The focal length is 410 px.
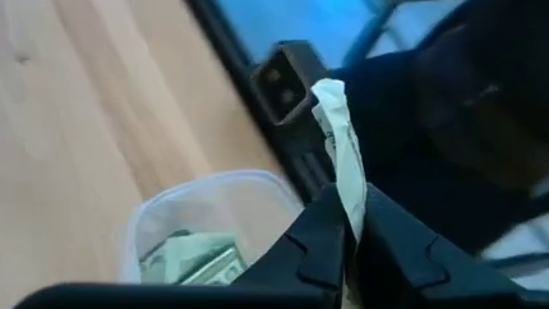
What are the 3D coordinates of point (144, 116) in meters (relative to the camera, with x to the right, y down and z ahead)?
(-0.081, -0.024, 0.261)

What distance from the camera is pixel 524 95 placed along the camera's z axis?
0.596 metres

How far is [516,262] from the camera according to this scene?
778 mm

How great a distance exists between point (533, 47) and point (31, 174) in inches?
25.18

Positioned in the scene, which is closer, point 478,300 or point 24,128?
point 478,300

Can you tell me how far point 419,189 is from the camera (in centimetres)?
69.1

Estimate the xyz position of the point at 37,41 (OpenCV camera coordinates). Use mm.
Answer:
(-144, -69, 253)

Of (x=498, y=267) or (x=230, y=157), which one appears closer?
(x=230, y=157)

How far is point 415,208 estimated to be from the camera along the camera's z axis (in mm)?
674

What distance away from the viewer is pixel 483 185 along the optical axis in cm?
69.6

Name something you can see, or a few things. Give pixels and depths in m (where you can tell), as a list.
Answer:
- bin (190, 225)
- sachet (354, 199): 0.089 m
- black frame rail (217, 27): 0.324 m

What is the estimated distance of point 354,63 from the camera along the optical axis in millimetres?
858

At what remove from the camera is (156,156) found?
0.824 ft

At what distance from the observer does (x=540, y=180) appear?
69.1 centimetres

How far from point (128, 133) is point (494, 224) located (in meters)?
0.664

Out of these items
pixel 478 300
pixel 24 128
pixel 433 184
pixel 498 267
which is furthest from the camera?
pixel 498 267

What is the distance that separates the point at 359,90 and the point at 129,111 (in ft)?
1.903

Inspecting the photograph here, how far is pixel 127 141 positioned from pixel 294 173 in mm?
111
